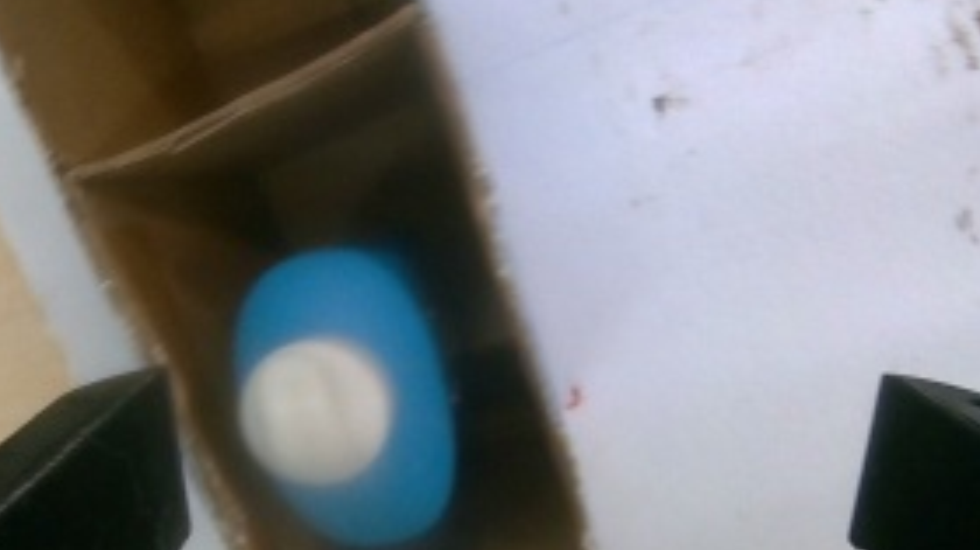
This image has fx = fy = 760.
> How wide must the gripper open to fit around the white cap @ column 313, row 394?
I'd say 0.033 meters.
